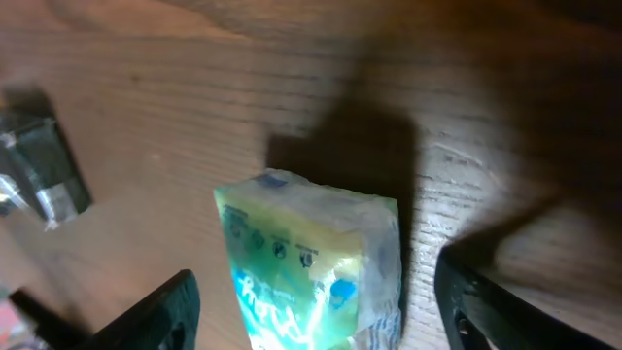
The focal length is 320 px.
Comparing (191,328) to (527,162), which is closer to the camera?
(527,162)

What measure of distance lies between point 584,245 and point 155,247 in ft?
0.632

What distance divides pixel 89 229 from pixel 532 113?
269 mm

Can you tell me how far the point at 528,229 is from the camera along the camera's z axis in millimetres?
77

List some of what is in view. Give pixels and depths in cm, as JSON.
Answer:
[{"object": "green pack", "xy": [311, 262], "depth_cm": 7.9}]

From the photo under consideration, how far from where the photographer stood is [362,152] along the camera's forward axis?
0.297ft

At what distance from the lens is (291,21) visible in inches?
3.31

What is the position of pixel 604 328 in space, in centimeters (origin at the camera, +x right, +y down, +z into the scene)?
(7.4, 3.9, 7.8)

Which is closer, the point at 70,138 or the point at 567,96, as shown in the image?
the point at 567,96

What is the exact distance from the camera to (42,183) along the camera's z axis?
177 millimetres

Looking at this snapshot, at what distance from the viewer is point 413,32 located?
2.80 inches

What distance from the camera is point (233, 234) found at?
94 millimetres

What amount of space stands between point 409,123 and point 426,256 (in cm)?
4.2

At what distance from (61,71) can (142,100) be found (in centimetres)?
5.9

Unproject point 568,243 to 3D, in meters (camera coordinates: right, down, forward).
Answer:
(0.062, 0.017, 0.074)

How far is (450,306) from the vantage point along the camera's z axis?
0.282 feet

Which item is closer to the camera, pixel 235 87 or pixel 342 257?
pixel 342 257

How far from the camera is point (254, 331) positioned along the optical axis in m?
0.102
